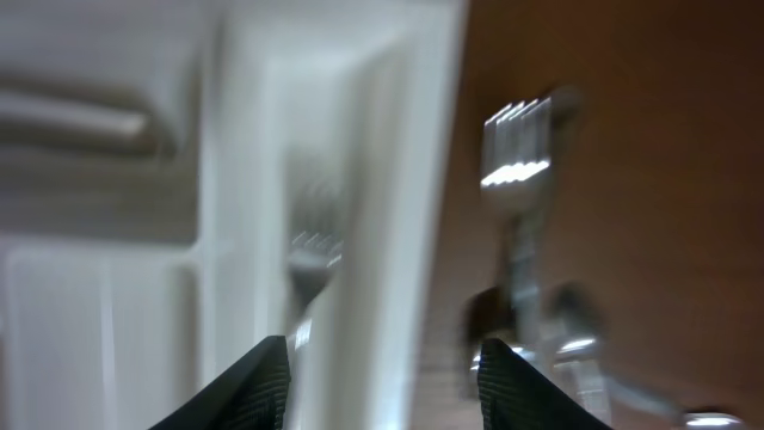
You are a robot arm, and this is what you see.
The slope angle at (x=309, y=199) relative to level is 2 degrees.
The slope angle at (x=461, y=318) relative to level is 0 degrees.
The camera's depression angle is 78 degrees.
